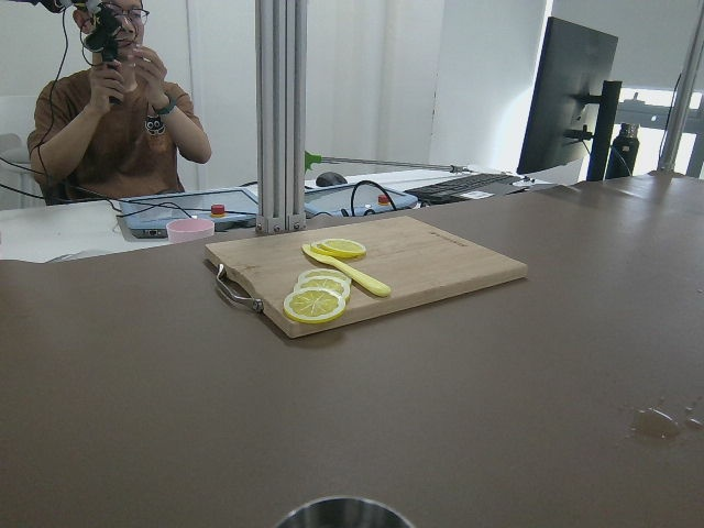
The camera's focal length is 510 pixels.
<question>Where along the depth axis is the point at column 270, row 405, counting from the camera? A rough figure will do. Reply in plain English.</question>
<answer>The image puts the point at column 270, row 405 at a depth of 0.38 m.</answer>
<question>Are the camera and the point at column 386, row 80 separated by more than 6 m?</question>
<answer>nope</answer>
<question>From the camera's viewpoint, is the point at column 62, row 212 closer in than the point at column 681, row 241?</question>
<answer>nope</answer>
